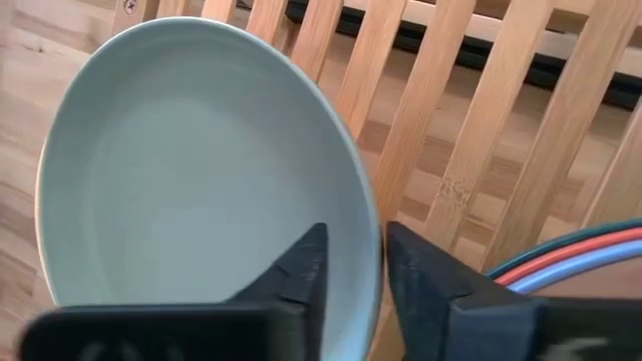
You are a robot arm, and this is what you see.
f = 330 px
tool tip to the pale green plate at pixel (202, 160)	3.4 in
